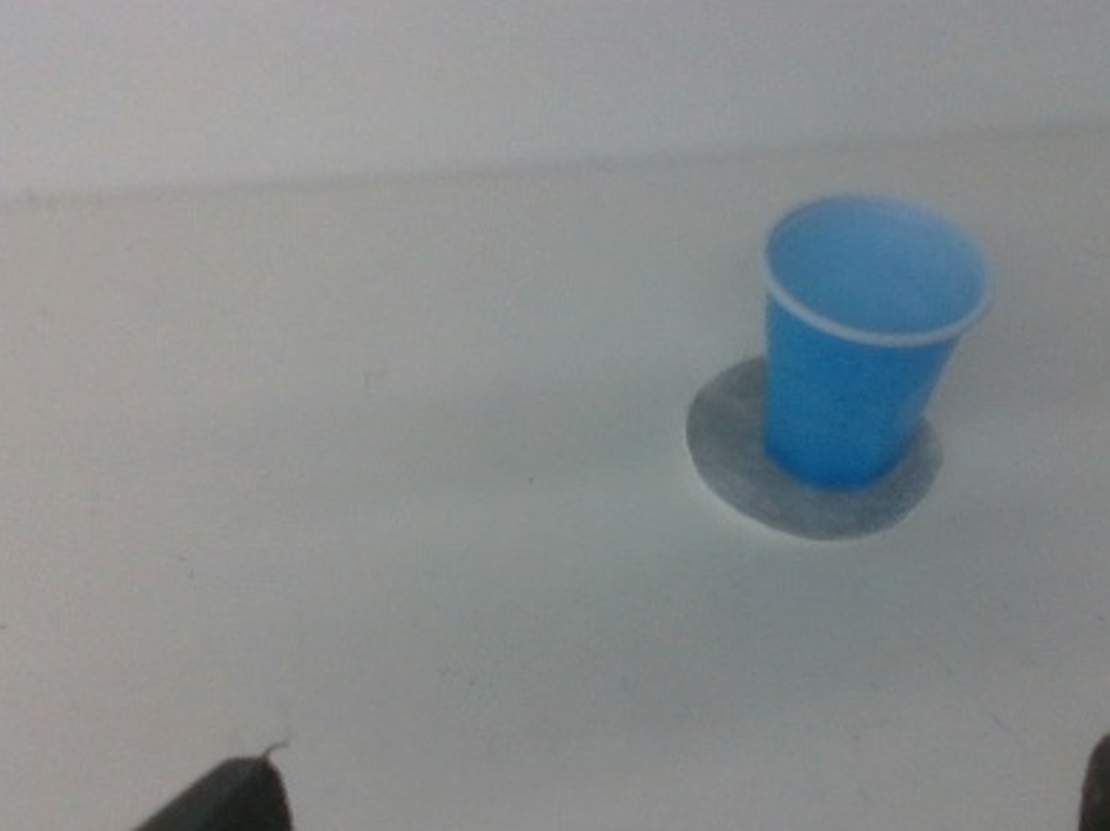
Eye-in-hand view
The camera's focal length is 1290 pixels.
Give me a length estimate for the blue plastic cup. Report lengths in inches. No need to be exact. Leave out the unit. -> 4
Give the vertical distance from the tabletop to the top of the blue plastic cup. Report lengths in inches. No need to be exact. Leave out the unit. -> 3
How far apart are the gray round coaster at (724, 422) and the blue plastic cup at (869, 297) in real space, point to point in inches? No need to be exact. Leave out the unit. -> 3
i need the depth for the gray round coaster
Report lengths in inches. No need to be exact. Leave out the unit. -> 18
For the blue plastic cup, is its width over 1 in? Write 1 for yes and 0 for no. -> 1
